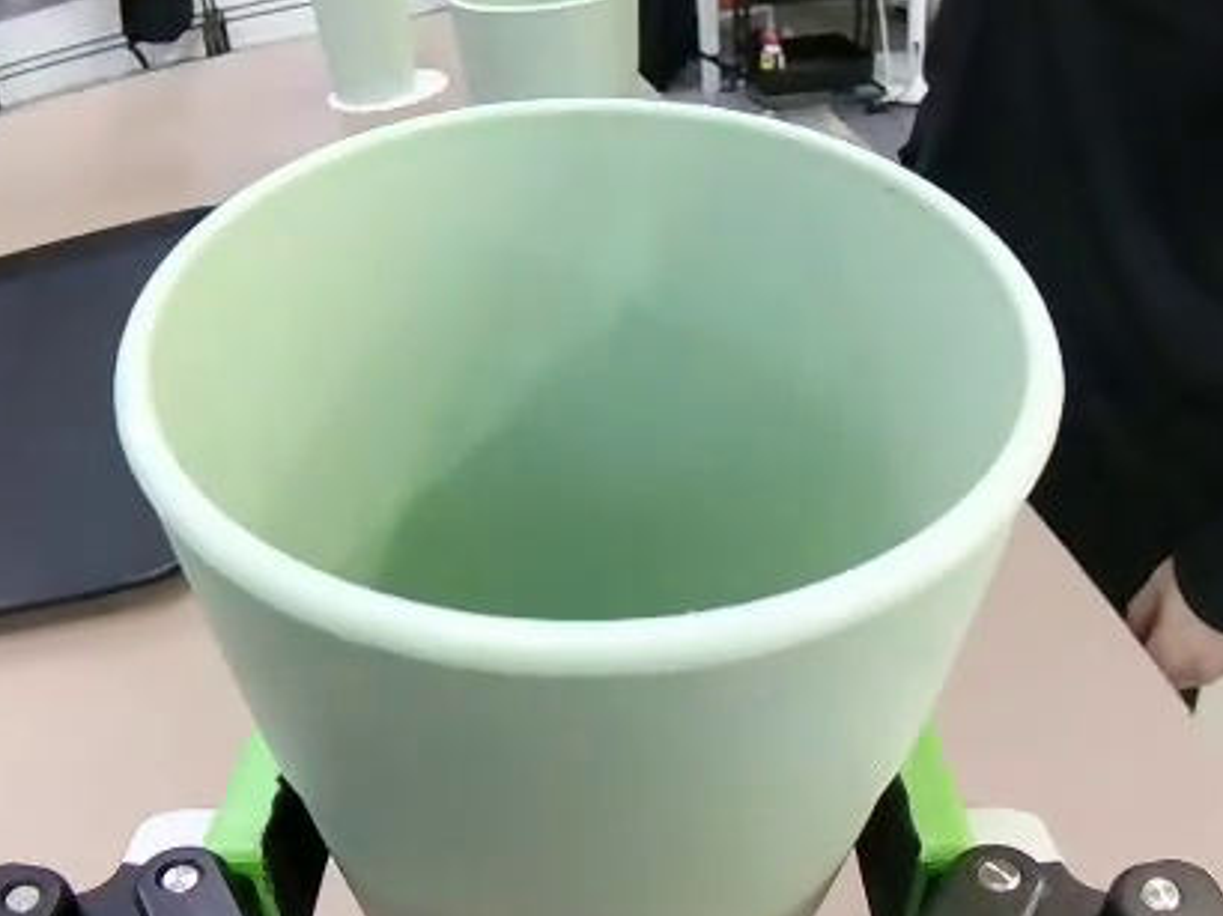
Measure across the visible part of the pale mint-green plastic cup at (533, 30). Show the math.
Actual size ≈ 7.9 cm
Opposite edges: (458, 33), (637, 28)
Size in pixels = √((637 - 458)² + (33 - 28)²) = 179 px
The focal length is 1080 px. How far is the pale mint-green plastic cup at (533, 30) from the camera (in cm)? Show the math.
Distance = focal length · actual size / size in pixels = 1080 · 7.9 / 179 = 47.7 cm
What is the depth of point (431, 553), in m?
0.136
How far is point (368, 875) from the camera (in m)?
0.095
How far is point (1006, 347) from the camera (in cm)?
8.5
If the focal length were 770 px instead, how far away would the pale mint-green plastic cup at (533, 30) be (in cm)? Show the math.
Distance = focal length · actual size / size in pixels = 770 · 7.9 / 179 = 34.0 cm
